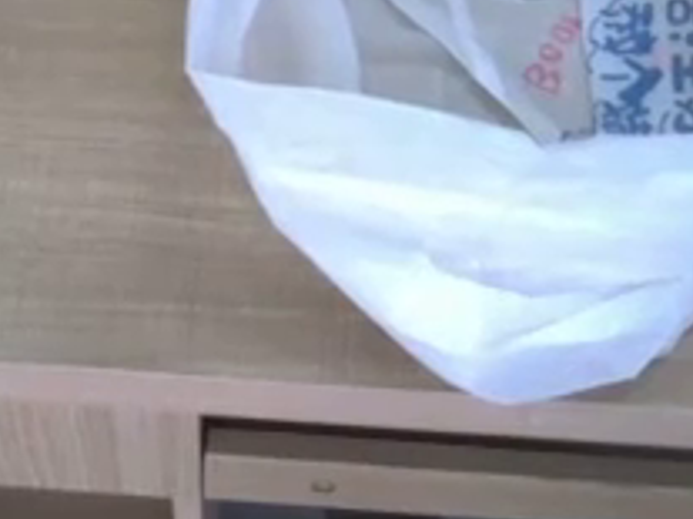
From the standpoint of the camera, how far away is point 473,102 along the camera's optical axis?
1.568 feet

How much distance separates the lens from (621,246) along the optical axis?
0.376 m

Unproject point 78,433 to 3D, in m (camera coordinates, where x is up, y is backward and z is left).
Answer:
(-0.074, -0.451, 0.113)

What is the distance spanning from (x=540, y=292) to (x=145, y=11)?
0.229 meters

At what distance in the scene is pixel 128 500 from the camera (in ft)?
3.115

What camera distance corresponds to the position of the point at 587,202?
36.6cm

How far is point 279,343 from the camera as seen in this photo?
39.8 centimetres

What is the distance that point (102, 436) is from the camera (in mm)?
454

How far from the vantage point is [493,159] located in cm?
35.5

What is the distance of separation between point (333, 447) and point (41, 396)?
14.3 centimetres

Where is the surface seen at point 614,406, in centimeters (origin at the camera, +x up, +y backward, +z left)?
(-5.3, -40.1, -9.3)

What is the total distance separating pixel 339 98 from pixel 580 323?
11.2 centimetres

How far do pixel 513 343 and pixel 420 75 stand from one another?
0.152m

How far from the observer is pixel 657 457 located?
0.496 m

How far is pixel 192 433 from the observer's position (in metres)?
0.451

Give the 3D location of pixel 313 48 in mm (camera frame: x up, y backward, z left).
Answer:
(86, -463, 15)
